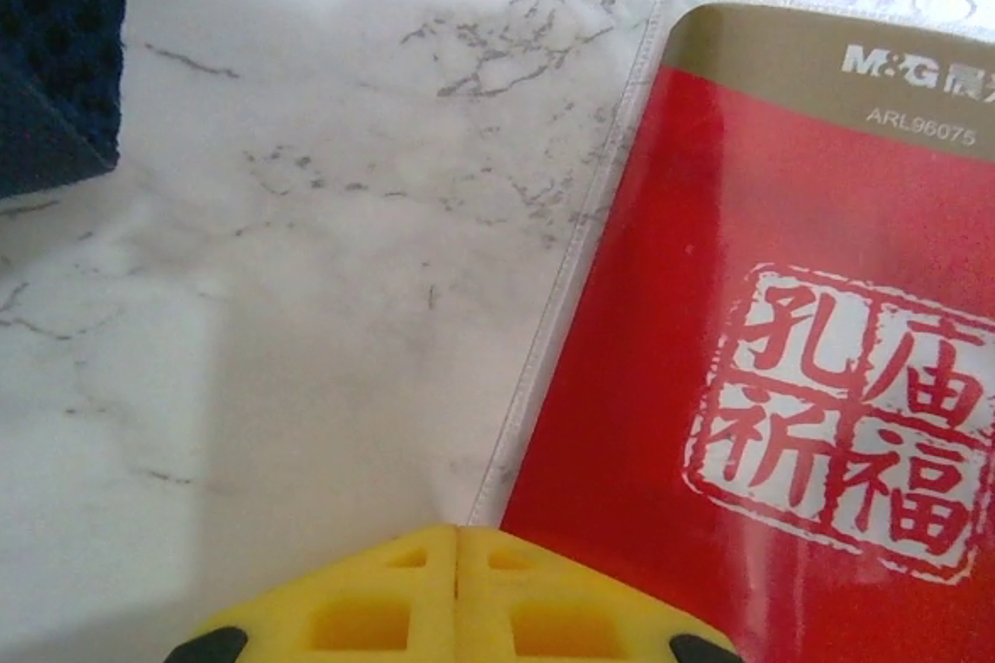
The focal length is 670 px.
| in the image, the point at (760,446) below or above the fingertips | above |
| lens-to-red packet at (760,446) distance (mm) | 95 |
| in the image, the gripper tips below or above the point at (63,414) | below |
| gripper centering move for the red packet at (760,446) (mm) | 43 to the right, then 14 up |
